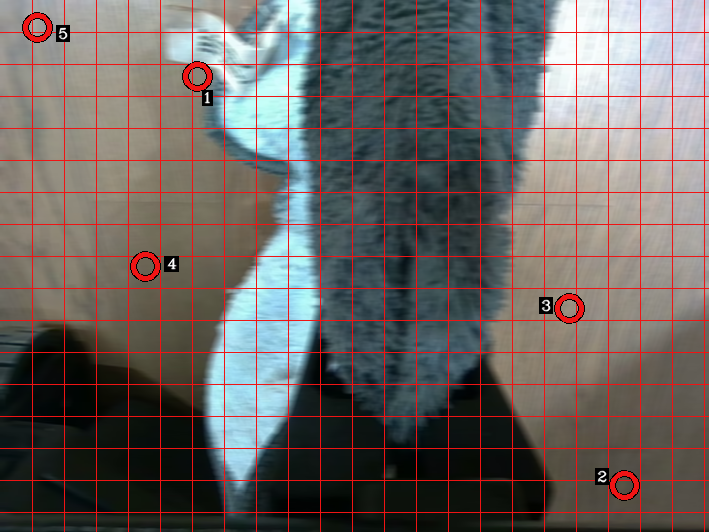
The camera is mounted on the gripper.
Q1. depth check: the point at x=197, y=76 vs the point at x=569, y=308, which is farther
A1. point at x=569, y=308

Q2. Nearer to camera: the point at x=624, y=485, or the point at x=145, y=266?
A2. point at x=145, y=266

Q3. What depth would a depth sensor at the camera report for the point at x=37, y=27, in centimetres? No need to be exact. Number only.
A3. 38

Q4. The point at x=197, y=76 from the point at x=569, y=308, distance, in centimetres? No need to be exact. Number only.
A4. 41

